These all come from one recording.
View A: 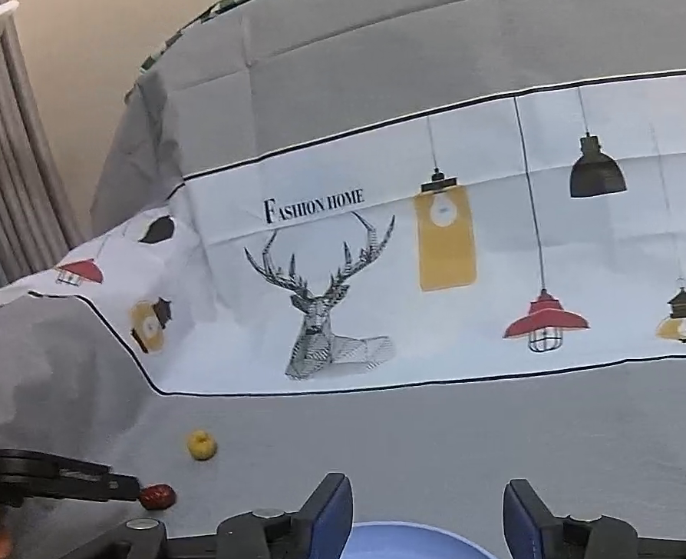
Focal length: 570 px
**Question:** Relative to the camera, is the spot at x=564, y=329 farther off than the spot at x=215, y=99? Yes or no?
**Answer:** no

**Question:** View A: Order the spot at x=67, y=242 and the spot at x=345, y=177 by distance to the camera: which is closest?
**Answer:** the spot at x=345, y=177

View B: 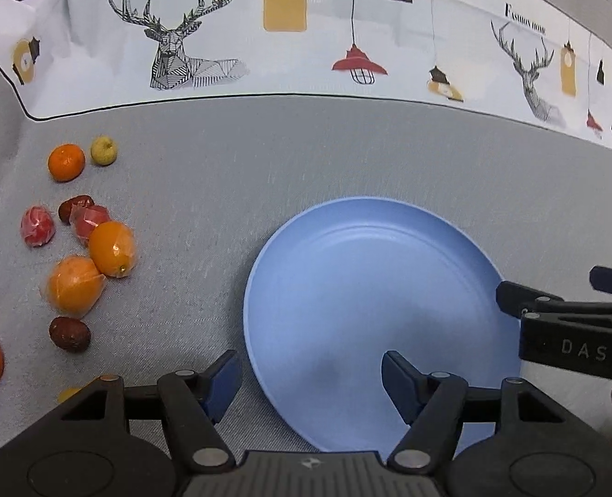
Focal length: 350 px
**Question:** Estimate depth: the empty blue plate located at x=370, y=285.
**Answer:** 0.246 m

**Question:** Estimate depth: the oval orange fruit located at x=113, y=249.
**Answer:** 0.203 m

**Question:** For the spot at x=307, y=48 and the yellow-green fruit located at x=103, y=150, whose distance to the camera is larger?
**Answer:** the spot at x=307, y=48

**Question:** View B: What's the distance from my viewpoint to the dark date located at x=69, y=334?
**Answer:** 0.176 m

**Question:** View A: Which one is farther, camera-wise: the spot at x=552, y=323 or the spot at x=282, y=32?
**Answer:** the spot at x=282, y=32

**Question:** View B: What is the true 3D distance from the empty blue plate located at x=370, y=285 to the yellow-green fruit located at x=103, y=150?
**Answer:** 0.263 m

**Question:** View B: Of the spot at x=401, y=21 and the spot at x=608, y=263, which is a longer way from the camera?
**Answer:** the spot at x=401, y=21

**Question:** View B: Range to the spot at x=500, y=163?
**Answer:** 0.378 m

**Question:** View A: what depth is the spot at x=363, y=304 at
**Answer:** 0.629 m

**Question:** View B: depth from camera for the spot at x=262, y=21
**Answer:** 0.396 m

